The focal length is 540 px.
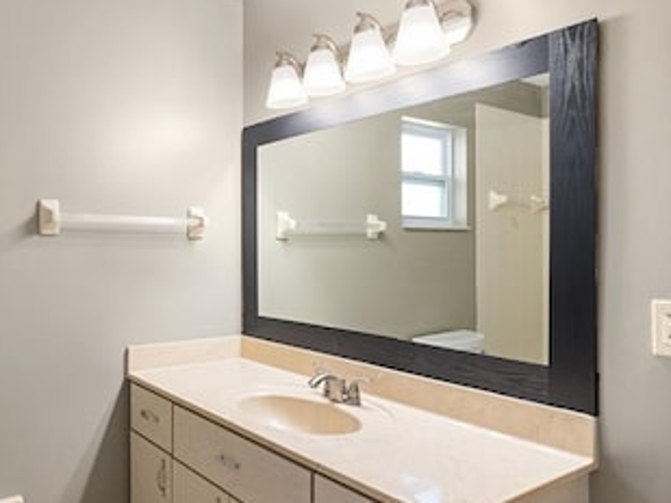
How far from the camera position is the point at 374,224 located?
6.49 ft

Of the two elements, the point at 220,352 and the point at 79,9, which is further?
the point at 220,352

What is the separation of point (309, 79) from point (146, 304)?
3.50ft

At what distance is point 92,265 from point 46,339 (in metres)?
0.32

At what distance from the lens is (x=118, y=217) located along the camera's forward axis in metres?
1.95

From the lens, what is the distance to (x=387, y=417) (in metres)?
1.68

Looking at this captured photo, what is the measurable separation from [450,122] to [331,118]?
478 millimetres

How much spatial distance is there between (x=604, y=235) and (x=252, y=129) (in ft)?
4.61

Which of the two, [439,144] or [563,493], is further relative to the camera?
[439,144]

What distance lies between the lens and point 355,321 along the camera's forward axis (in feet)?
6.53

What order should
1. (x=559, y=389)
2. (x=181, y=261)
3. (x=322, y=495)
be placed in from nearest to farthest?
1. (x=322, y=495)
2. (x=559, y=389)
3. (x=181, y=261)

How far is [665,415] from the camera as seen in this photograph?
1.36 metres

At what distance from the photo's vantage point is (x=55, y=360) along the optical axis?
179cm

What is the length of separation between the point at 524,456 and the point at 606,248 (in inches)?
20.8

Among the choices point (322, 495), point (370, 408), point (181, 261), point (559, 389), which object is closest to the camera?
point (322, 495)

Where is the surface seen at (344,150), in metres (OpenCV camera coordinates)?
(0.00, -0.37, 2.03)

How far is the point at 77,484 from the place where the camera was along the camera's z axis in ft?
6.10

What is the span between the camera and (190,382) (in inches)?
75.0

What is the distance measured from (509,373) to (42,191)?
1590mm

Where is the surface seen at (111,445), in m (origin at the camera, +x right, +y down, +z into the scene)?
(-0.88, 0.76, 1.97)

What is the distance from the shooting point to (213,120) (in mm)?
2296

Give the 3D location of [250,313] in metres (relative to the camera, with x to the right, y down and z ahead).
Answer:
(-0.40, 0.27, 2.36)

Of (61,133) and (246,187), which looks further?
(246,187)
